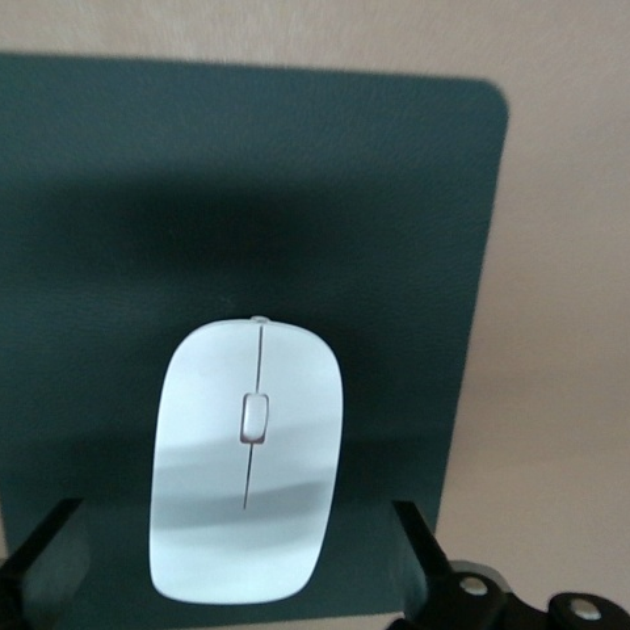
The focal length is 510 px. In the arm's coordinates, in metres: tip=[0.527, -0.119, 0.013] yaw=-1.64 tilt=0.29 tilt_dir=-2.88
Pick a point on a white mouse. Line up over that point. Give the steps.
White mouse: pixel (248, 460)
Where the gripper would land: (238, 485)
Error right in the picture ≈ 0.004 m
Error up in the picture ≈ 0.010 m
Picture right, in the arm's axes = (cos(yaw), sin(yaw)) = (cos(-1.64), sin(-1.64)) = (-0.069, -0.998)
Picture up, in the arm's axes = (-sin(yaw), cos(yaw)) = (0.998, -0.069)
Move = error right × picture right + error up × picture up = 0.004 × (-0.069, -0.998) + 0.010 × (0.998, -0.069) = (0.010, -0.005) m
New position = tip + move = (0.527, -0.119) + (0.010, -0.005) = (0.537, -0.124) m
Length of the move = √(0.010² + (-0.005)²) = 0.011 m
Lined up to begin with (within 0.02 m)? 0.011 < 0.02, so yes
